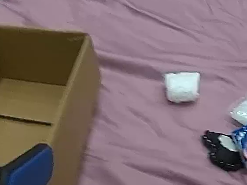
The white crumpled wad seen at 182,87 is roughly 4.5 centimetres across.
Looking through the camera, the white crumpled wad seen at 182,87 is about 41.5 centimetres away.
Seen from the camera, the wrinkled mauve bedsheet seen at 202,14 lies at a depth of 59.4 centimetres.
